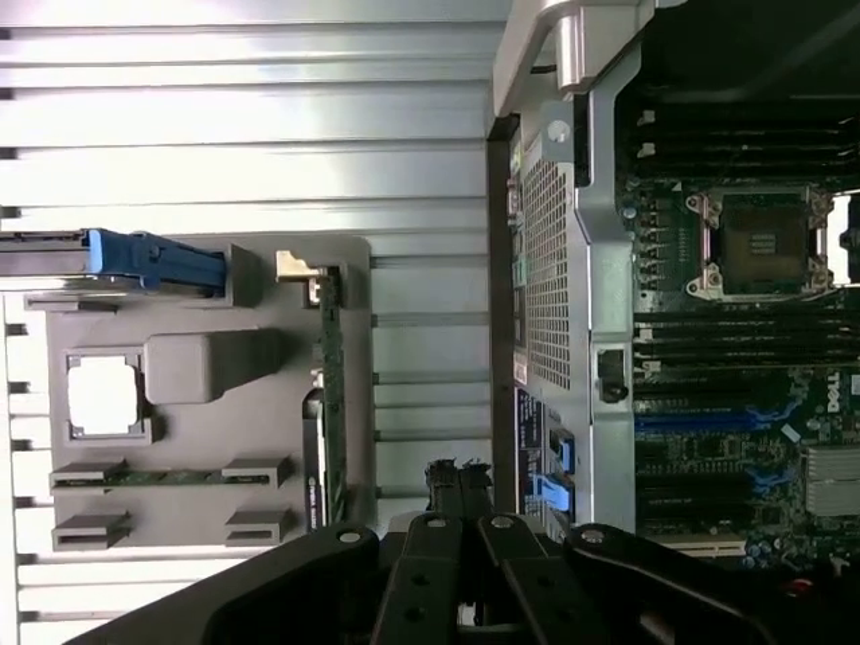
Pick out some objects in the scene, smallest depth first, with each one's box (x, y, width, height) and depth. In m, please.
1. open computer chassis: [507, 0, 353, 568], 0.343 m
2. green computer motherboard: [617, 110, 243, 458], 0.346 m

